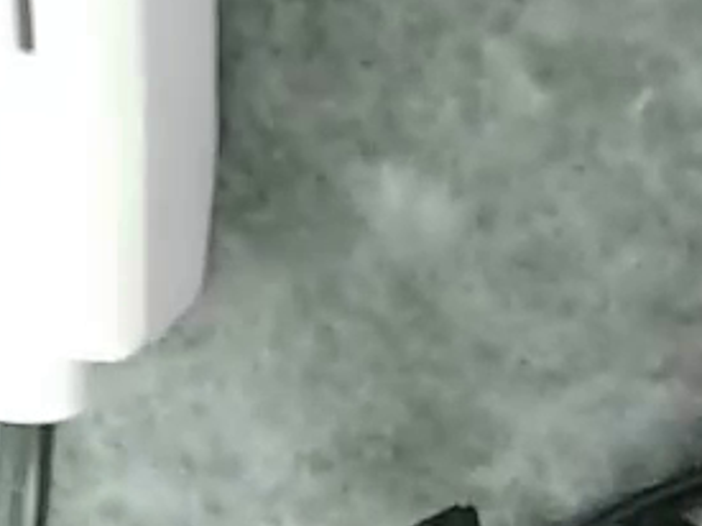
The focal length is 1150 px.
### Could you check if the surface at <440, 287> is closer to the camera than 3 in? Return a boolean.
false

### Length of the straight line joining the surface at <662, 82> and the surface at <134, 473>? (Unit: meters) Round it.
0.07 m

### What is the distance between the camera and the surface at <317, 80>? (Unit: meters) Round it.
0.11 m

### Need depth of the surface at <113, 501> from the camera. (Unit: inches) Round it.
5 in

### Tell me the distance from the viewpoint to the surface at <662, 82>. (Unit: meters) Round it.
0.11 m

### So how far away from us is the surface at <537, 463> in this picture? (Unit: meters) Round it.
0.12 m

